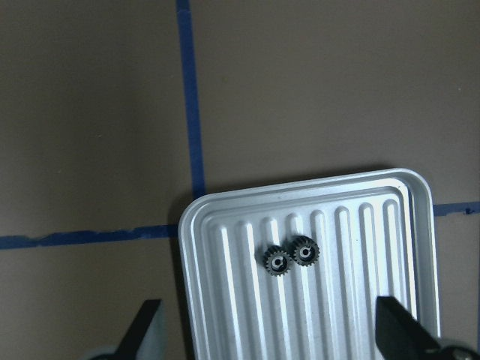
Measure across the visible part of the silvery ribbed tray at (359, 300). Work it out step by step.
Physical size ≈ 20.2 cm
Edges: (187, 297), (437, 263)
Size in the image = sqrt((437 - 187)^2 + (297 - 263)^2) = 252 px
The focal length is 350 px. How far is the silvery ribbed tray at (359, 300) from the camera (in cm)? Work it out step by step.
Depth = focal length * physical size / size in the image = 350 * 20.2 / 252 = 28.1 cm
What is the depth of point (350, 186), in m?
0.280
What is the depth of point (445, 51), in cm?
27.9
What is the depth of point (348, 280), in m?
0.287
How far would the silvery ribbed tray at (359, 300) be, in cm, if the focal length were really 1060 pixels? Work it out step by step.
Depth = focal length * physical size / size in the image = 1060 * 20.2 / 252 = 85.0 cm
